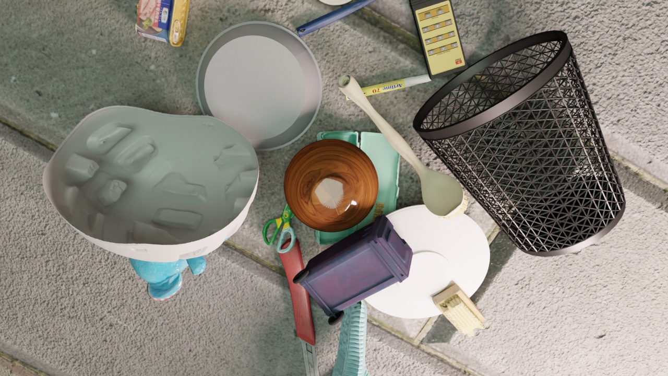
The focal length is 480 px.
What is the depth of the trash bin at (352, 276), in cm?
72.8
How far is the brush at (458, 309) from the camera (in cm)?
80.5
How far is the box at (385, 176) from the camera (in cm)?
77.3
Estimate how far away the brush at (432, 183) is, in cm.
71.2
